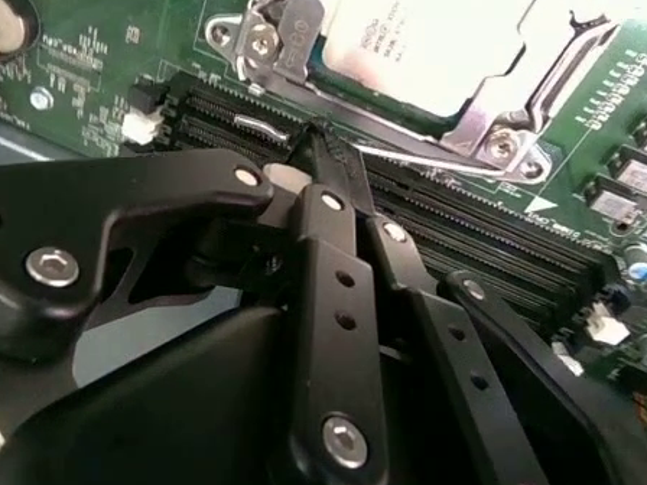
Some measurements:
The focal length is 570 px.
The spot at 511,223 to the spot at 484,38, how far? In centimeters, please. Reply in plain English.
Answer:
approx 6 centimeters
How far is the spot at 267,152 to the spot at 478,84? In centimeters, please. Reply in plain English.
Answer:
Estimated: 6 centimeters.
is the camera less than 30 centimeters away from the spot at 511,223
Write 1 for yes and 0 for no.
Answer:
1
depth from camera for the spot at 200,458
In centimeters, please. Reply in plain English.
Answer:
About 6 centimeters from the camera.
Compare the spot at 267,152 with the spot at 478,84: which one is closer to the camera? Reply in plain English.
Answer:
the spot at 478,84
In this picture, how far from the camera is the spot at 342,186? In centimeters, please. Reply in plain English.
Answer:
Roughly 14 centimeters.
